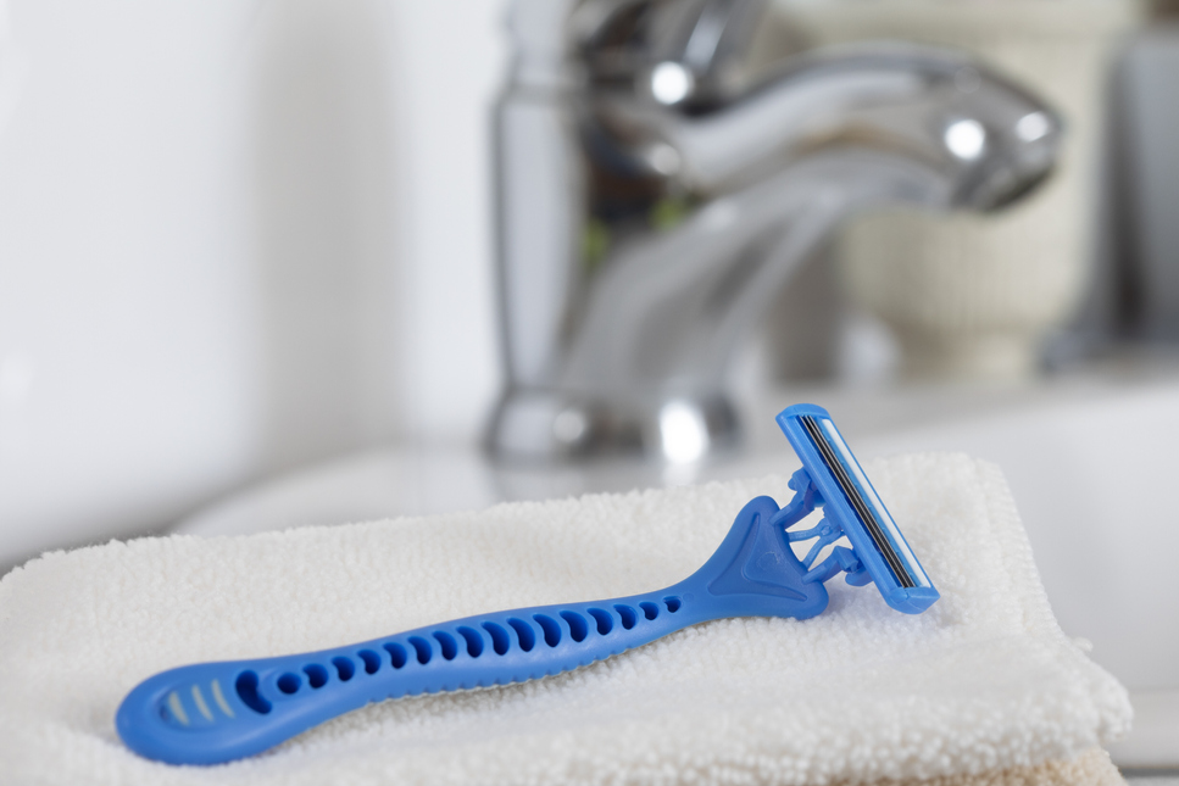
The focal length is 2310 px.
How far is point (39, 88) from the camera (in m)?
0.50
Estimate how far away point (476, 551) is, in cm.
36.6
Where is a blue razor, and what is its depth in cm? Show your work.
Pixel: (551, 630)
Endpoints: (122, 740), (893, 525)
Size in the image = √((893 − 122)² + (740 − 525)²) = 800 px
True size ≈ 11.4 cm
Depth = focal length × true size / size in the image = 2310 × 11.4 / 800 = 32.9 cm
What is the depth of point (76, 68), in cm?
50.9
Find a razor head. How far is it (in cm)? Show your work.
Pixel: (854, 511)
Endpoints: (788, 407), (916, 613)
Size in the image = √((916 − 788)² + (613 − 407)²) = 243 px
True size ≈ 3.6 cm
Depth = focal length × true size / size in the image = 2310 × 3.6 / 243 = 34.2 cm
